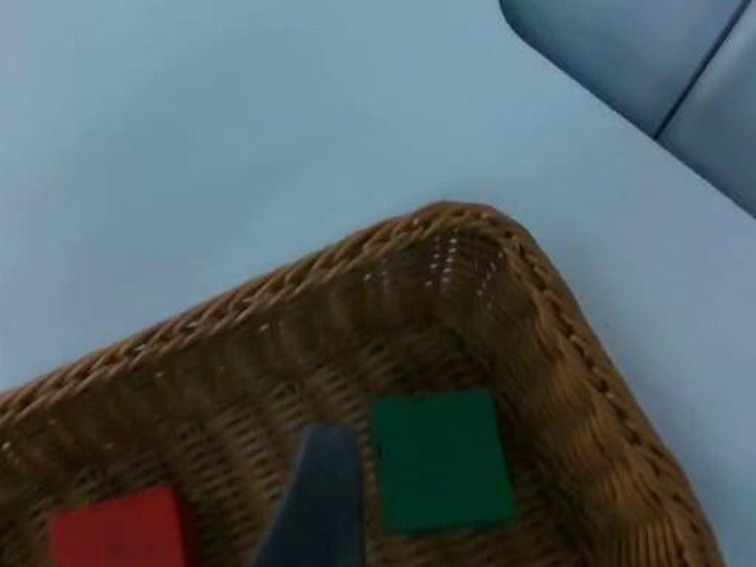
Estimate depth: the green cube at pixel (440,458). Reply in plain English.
Depth: 13.7 inches.
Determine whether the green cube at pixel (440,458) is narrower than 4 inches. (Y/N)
Y
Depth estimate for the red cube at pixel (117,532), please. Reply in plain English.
The red cube at pixel (117,532) sits about 13.5 inches away.
